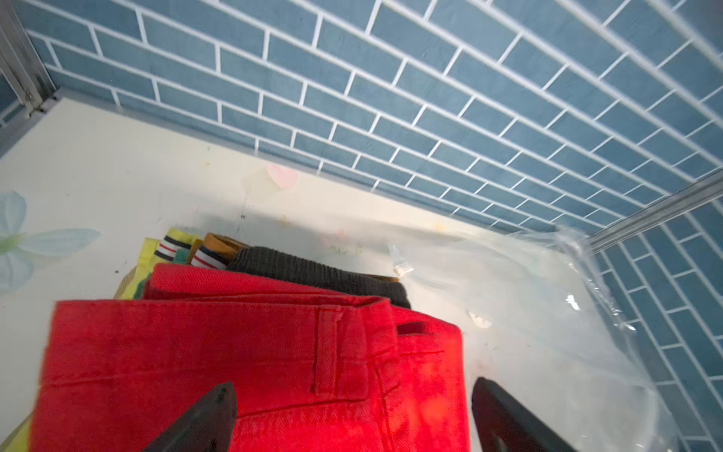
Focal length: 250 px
* **the point at column 284, row 310 depth estimate:** 17.1 cm.
* **the point at column 647, row 370 depth estimate:** 58.0 cm.
* **the point at column 528, row 423 depth estimate:** 7.0 cm.
* **the point at column 469, row 21 depth estimate:** 32.2 cm.
* **the point at column 455, row 146 depth estimate:** 46.7 cm.
* **the point at column 498, row 315 depth estimate:** 49.5 cm.
